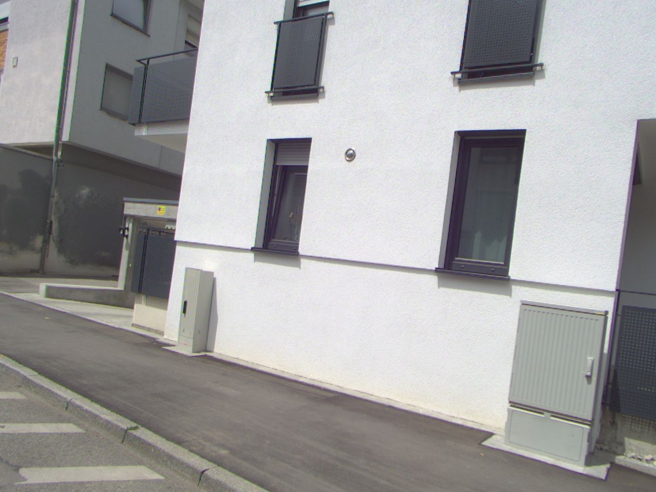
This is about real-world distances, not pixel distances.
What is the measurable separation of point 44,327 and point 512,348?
7330 mm

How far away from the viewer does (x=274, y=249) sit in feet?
24.6

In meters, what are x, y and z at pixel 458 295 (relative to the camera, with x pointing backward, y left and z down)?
(-5.69, -1.50, 0.54)

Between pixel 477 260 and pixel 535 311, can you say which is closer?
pixel 535 311

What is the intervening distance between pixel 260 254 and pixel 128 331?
10.2 feet

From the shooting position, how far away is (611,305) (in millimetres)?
4789

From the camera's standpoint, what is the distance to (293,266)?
23.1ft

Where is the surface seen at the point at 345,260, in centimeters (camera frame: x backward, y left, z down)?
(-658, -23, 19)

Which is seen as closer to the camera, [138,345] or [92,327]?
[138,345]

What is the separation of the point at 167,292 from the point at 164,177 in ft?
35.3

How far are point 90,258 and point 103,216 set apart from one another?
133cm

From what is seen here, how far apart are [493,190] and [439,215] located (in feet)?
2.39

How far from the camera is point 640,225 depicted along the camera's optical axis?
687cm

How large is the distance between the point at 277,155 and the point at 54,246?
35.4 ft

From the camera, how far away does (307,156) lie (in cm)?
731

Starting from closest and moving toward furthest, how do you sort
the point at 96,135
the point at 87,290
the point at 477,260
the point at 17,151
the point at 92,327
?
1. the point at 477,260
2. the point at 92,327
3. the point at 87,290
4. the point at 17,151
5. the point at 96,135

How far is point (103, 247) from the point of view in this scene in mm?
16657

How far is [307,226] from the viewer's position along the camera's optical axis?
6.97 meters

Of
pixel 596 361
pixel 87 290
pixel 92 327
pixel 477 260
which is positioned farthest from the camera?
pixel 87 290

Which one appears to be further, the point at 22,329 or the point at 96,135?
the point at 96,135

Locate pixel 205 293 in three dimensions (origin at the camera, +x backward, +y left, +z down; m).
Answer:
(-7.71, 1.85, 0.69)

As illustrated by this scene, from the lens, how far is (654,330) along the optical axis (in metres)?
4.58

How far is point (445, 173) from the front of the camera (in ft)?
19.2
